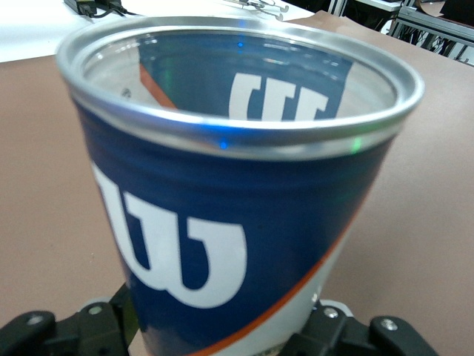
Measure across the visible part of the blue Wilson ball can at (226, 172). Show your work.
Physical size ≈ 10.5 cm
Edge pixels: (107, 210), (406, 117)
Size in pixels = √((406 - 107)² + (210 - 117)²) = 313 px
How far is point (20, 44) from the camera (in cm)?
53.0
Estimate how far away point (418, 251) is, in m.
0.295
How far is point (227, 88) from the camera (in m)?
0.144
